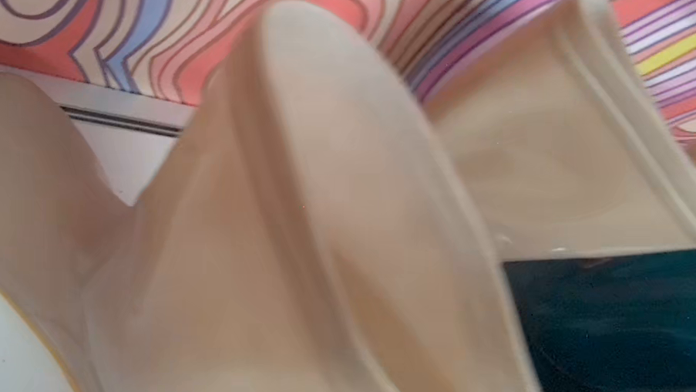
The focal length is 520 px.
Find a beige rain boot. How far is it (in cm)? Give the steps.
Pixel: (576, 169)
Endpoints: (522, 27), (637, 252)
Size in pixels = √((637 - 522)² + (252 - 27)²) = 253 px
True size ≈ 14.1 cm
Depth = focal length × true size / size in pixels = 520 × 14.1 / 253 = 29.0 cm
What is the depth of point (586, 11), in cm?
24.0
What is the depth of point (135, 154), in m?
0.393
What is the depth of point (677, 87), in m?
0.491
